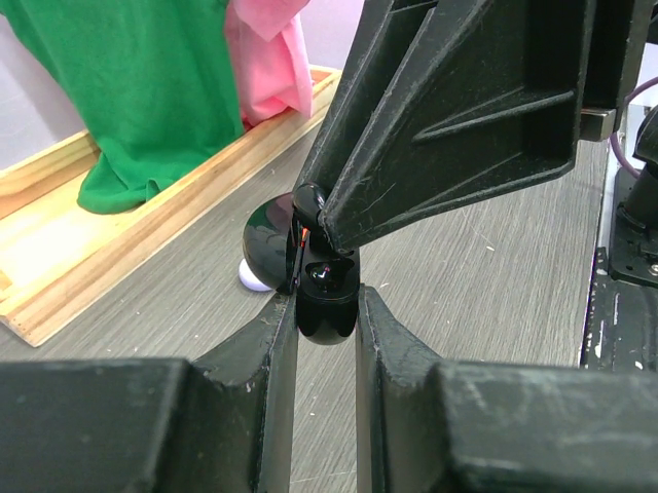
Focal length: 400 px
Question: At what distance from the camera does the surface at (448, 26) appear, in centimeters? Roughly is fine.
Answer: 10 cm

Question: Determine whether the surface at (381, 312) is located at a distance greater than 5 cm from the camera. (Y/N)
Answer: Y

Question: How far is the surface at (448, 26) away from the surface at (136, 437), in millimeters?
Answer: 108 mm

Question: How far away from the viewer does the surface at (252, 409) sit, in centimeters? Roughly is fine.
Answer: 6 cm

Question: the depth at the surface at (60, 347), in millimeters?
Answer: 363 mm

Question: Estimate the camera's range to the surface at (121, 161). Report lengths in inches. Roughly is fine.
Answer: 22 in

